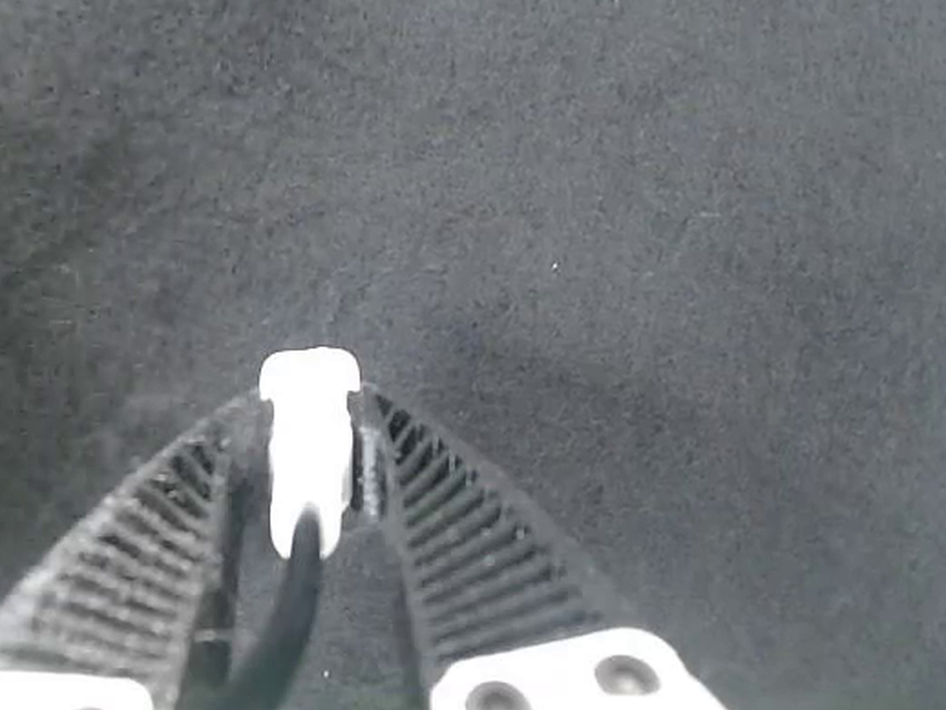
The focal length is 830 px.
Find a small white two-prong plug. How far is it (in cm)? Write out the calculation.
Position in the image: (307, 448)
Endpoints: (269, 452), (351, 452)
Size in the image = 351 − 269 = 82 px
True size ≈ 1.2 cm
Depth = focal length × true size / size in the image = 830 × 1.2 / 82 = 12.1 cm
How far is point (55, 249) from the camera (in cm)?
17.8
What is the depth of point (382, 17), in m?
0.187
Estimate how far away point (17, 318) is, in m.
0.176
